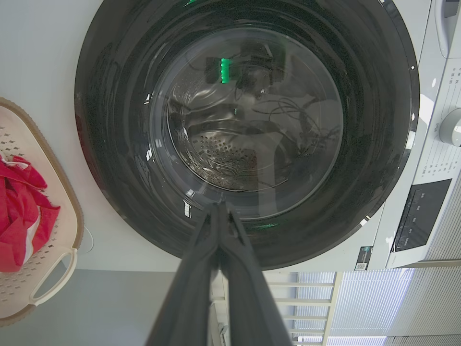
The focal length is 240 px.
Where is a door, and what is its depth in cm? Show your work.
Pixel: (120, 143)
Endpoints: (84, 135), (407, 135)
Apparent span = 407 - 84 = 323 px
Real span ~ 41.8 cm
Depth = focal length * real span / apparent span = 240 * 41.8 / 323 = 31.1 cm
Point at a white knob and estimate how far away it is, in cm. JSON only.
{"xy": [459, 126], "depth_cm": 29.6}
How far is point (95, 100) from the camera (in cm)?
29.5
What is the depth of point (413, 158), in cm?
33.0
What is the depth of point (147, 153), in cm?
35.5
